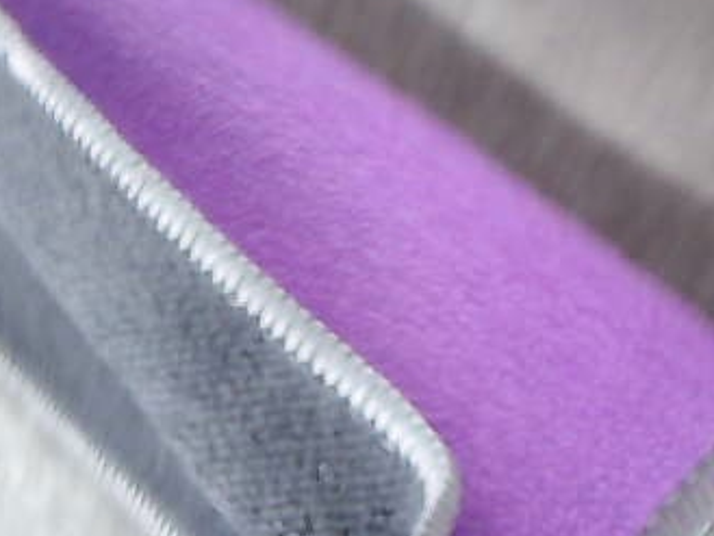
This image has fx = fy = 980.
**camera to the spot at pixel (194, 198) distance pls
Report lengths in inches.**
8.0

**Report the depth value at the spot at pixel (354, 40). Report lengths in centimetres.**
19.8

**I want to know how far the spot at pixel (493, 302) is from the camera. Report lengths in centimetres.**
17.3

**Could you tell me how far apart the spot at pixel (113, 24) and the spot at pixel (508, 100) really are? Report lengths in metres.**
0.090

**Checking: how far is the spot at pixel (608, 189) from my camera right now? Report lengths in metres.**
0.168

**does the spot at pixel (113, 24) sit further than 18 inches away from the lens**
no

